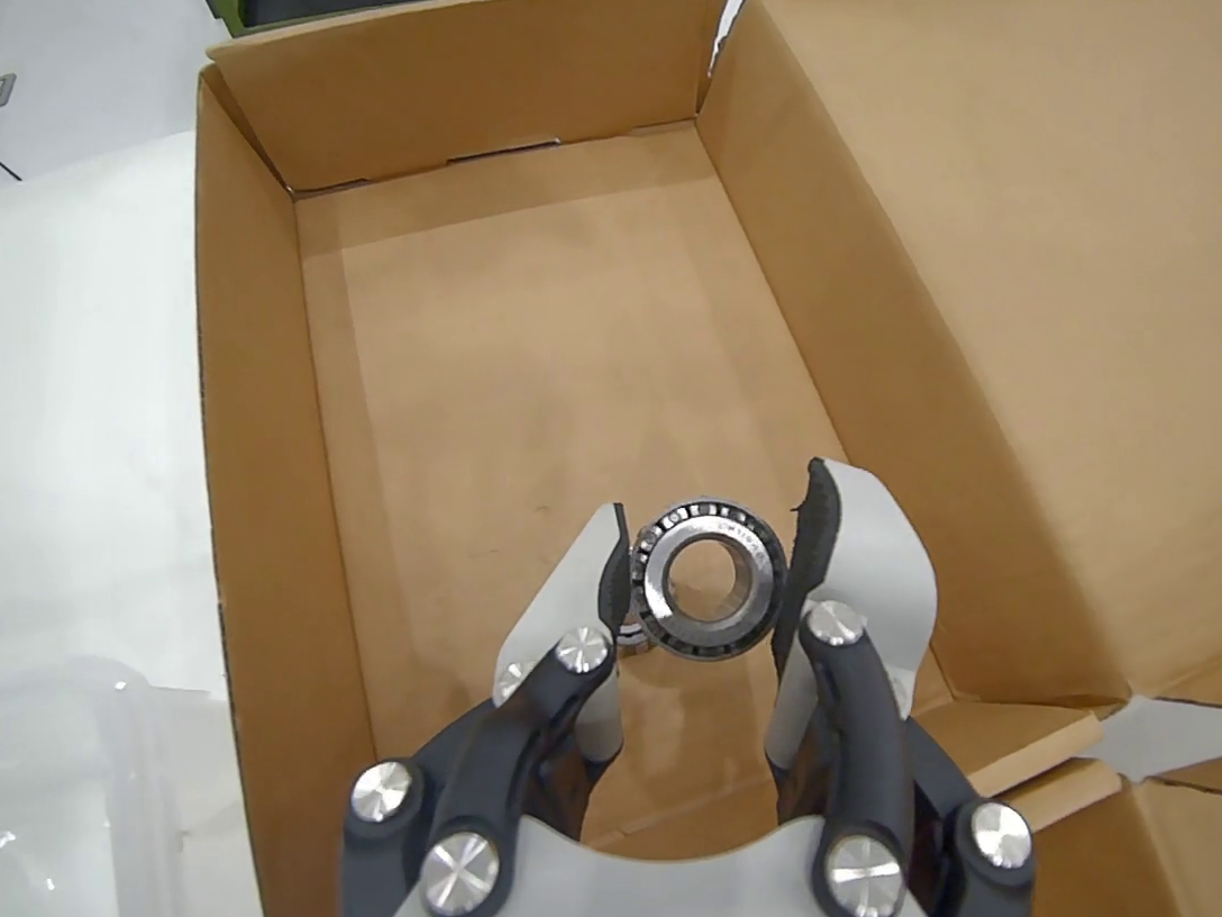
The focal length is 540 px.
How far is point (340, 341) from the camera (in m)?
0.217
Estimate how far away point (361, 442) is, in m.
0.206
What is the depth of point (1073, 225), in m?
0.171
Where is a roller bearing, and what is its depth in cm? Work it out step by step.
Location: (718, 638)
Edge pixels: (693, 660), (720, 500)
Size in the image = √((720 - 693)² + (660 - 500)²) = 162 px
Real size ≈ 3.6 cm
Depth = focal length × real size / size in the image = 540 × 3.6 / 162 = 12.0 cm
